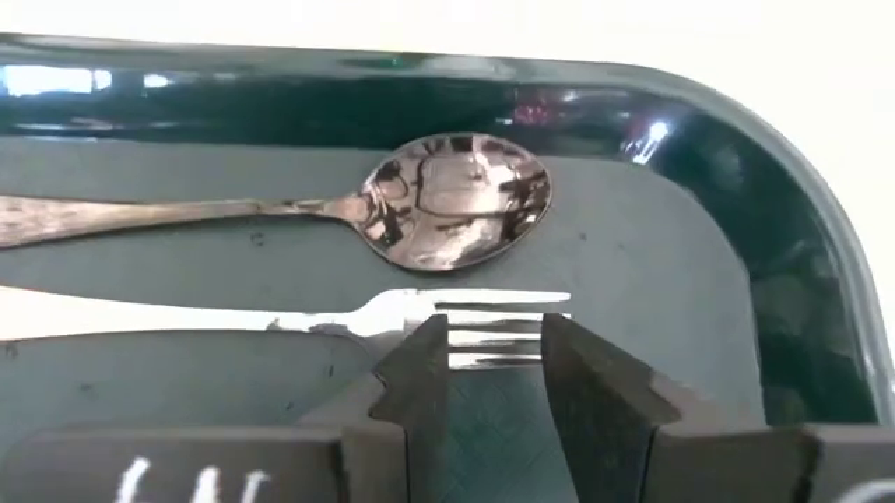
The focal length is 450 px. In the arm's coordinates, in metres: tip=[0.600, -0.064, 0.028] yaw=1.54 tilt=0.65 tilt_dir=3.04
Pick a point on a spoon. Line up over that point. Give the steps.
Spoon: pixel (449, 201)
Spot straight below the gripper: (487, 336)
Offset right in the picture ~ -0.010 m
Offset up in the picture ~ 0.036 m
Picture right, in the arm's axes = (cos(yaw), sin(yaw)) = (cos(1.54), sin(1.54)) = (0.031, 1.000)
Picture up, in the arm's axes = (-sin(yaw), cos(yaw)) = (-1.000, 0.031)
Move = offset right * picture right + offset up * picture up = -0.010 * (0.031, 1.000) + 0.036 * (-1.000, 0.031) = (-0.036, -0.009) m
Goal = tip + move = (0.600, -0.064) + (-0.036, -0.009) = (0.564, -0.073) m
Length of the move = sqrt((-0.036)**2 + (-0.009)**2) = 0.037 m
Lined up before moving (within 0.02 m)? 0.037 >= 0.02, so no
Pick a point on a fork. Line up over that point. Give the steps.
Fork: pixel (42, 315)
Spot straight below the gripper: (487, 336)
Offset right in the picture ~ -0.114 m
Offset up in the picture ~ 0.004 m
Picture right, in the arm's axes = (cos(yaw), sin(yaw)) = (cos(1.54), sin(1.54)) = (0.031, 1.000)
Picture up, in the arm's axes = (-sin(yaw), cos(yaw)) = (-1.000, 0.031)
Move = offset right * picture right + offset up * picture up = -0.114 * (0.031, 1.000) + 0.004 * (-1.000, 0.031) = (-0.008, -0.114) m
Goal = tip + move = (0.600, -0.064) + (-0.008, -0.114) = (0.592, -0.178) m
Length of the move = sqrt((-0.008)**2 + (-0.114)**2) = 0.114 m
Lined up before moving (within 0.02 m)? 0.114 >= 0.02, so no
